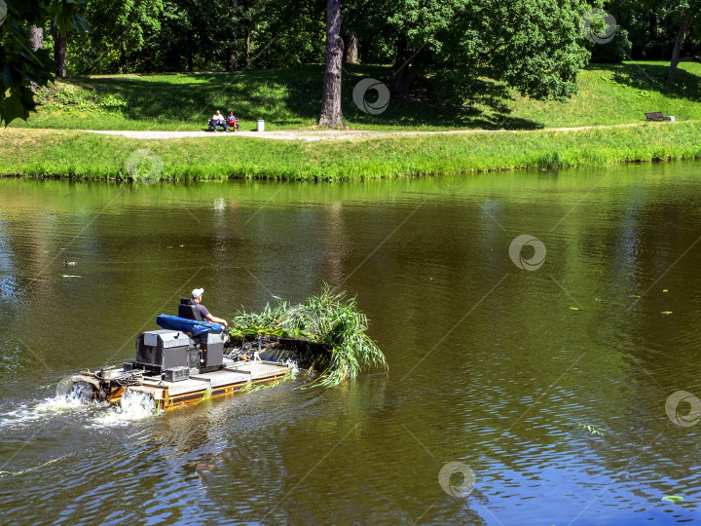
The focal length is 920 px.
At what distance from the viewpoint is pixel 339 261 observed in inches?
1021

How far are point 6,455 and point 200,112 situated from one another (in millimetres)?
42800

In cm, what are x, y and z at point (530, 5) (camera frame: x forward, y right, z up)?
(5284, 1036, 1485)

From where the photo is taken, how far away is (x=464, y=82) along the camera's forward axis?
178 ft

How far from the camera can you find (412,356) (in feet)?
57.6

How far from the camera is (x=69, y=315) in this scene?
66.7 ft

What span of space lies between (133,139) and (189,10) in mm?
27004

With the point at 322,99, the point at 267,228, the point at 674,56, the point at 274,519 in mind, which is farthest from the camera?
the point at 674,56

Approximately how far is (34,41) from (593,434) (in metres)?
46.1

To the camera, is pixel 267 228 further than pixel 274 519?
Yes

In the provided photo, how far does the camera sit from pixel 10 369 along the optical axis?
650 inches

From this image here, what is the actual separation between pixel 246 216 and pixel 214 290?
1122cm

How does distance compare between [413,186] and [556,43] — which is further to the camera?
[556,43]

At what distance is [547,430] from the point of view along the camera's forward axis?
1401 centimetres

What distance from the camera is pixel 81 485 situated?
1189 centimetres

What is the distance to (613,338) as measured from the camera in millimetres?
18700

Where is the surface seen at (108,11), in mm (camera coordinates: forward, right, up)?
(55907, -14713, 15307)

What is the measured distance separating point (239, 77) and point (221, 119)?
521 inches

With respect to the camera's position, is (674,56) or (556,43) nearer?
(556,43)

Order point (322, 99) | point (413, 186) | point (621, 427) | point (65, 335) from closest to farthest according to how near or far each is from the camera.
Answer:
point (621, 427) < point (65, 335) < point (413, 186) < point (322, 99)

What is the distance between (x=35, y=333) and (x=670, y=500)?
12.9m

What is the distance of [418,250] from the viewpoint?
91.1 ft

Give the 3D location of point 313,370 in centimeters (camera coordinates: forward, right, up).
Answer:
(1682, -67, -197)
